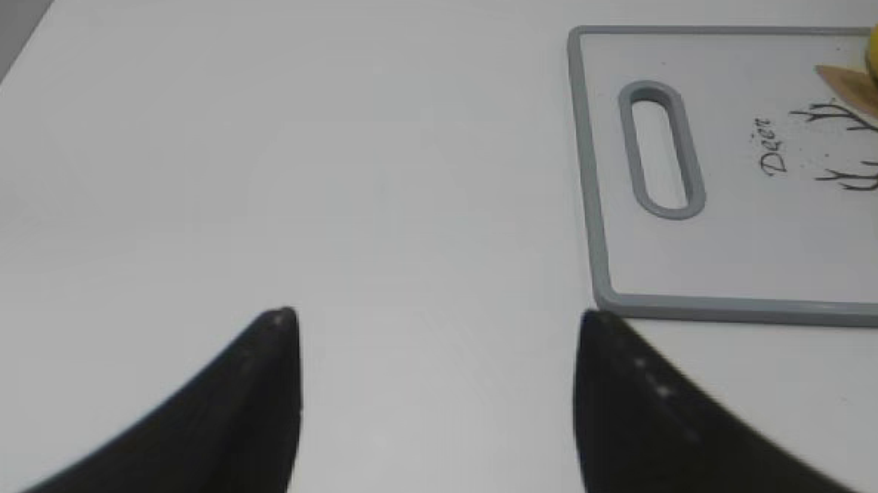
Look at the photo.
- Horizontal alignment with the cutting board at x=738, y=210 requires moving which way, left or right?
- right
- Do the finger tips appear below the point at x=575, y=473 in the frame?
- no
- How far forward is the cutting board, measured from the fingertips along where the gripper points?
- around 27.5 centimetres
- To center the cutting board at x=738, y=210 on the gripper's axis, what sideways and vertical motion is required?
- 17.2 centimetres right, 9.2 centimetres down
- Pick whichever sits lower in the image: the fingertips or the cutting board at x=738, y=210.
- the fingertips
